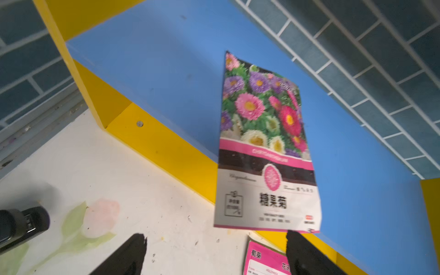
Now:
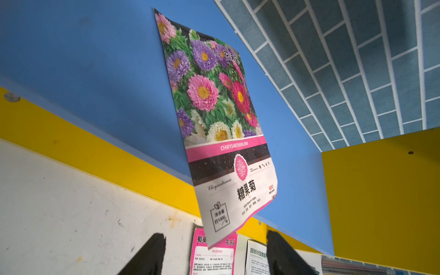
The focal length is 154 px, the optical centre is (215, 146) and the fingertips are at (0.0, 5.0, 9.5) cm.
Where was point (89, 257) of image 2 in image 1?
[167, 239]
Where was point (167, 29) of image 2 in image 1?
[232, 62]
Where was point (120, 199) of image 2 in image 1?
[191, 200]
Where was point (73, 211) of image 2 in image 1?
[161, 201]
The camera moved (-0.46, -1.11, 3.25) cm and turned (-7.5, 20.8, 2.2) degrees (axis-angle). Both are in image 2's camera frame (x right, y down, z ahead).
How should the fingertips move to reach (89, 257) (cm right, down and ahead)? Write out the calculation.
In image 1: (167, 239)
Lens distortion: small
With the camera's turn undone = (167, 239) rotated by (7.5, -20.8, -2.2) degrees = (105, 231)
Disparity in y = 231 - 257 = -26 px
Pixels from centre = 231 - 146 = 85 px
Depth = (focal length · move down - pixels from centre · move ahead) / disparity = (154 · (-1.11) - 85 · 3.25) / (-26) = (-170.94 - 276.25) / (-26) = -447.19 / (-26) = 17.2 cm
Right of the camera ≈ -14.1 cm
Down from the camera ≈ 11.5 cm
From the fingertips = (right, down, depth) - fingertips = (-14.1, 11.5, 17.2) - (0.0, 5.0, 9.5) = (-14.1, 6.5, 7.7) cm
Between the fingers? no
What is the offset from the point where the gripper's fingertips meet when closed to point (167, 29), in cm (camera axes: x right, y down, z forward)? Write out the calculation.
In image 1: (232, 62)
Lens distortion: small
With the camera's turn undone = (232, 62) rotated by (7.5, -20.8, -2.2) degrees = (170, 31)
Disparity in x = 170 - 167 = 3 px, too small to triangulate
Depth ≈ 12.6 cm
Right of the camera ≈ -3.9 cm
Down from the camera ≈ -9.0 cm
From the fingertips = (right, down, depth) - fingertips = (-3.9, -9.0, 12.6) - (0.0, 5.0, 9.5) = (-3.9, -14.0, 3.1) cm
Between the fingers? no
